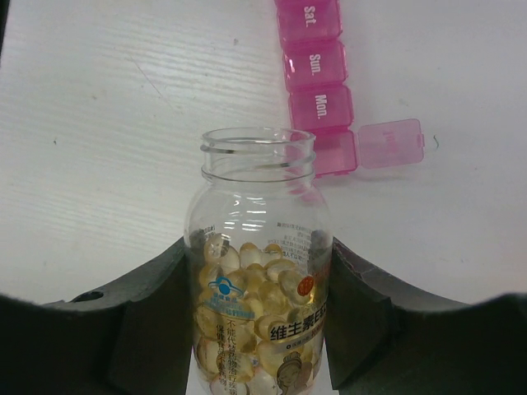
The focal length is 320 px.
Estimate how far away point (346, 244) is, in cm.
23.1
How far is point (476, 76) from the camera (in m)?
0.230
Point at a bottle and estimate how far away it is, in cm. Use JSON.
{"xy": [258, 238], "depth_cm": 9.7}
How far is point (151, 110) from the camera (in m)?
0.219
